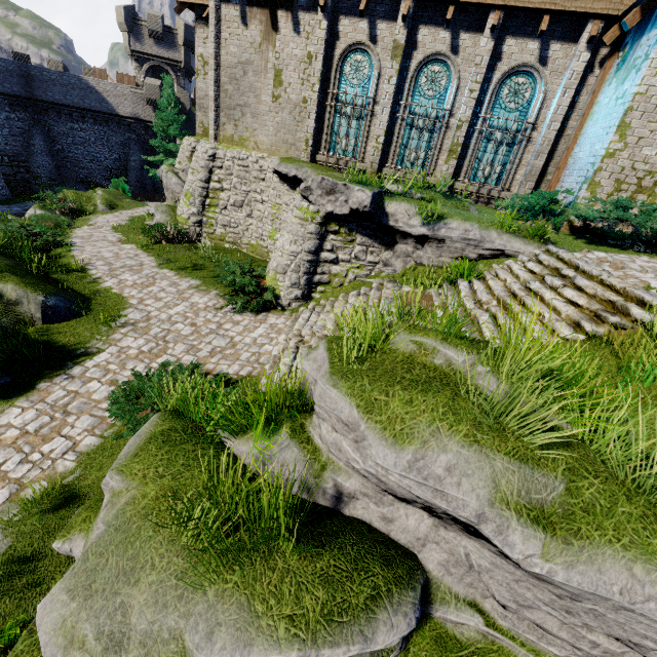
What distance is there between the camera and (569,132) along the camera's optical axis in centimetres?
1186

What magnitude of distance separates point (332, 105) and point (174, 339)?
11.5 m

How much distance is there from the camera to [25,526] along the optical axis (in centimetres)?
479

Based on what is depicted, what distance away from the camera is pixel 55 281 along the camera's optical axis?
33.0 feet

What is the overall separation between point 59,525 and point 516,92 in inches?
679

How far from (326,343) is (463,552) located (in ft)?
9.23

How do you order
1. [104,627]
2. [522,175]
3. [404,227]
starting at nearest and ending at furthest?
[104,627], [404,227], [522,175]

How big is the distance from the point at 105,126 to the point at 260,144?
92.8 feet

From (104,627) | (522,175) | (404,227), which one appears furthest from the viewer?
(522,175)

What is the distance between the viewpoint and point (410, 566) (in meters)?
3.17

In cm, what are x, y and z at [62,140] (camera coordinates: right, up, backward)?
(-2623, 1855, -3234)

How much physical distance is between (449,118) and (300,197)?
23.5 ft

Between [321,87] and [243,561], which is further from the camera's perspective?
[321,87]

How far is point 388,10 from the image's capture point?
11.9 m

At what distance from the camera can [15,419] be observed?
621 centimetres

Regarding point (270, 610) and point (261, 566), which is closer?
point (270, 610)

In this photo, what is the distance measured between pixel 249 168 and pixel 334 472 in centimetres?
1510

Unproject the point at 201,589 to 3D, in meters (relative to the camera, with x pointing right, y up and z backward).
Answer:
(-0.98, -2.01, -2.53)

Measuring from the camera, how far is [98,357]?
7.91 m

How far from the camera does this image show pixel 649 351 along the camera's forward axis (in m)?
4.87

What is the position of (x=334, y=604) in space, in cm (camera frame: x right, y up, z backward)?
(5, -220, -263)

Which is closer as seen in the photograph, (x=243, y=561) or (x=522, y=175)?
(x=243, y=561)

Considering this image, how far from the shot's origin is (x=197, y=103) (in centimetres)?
1805
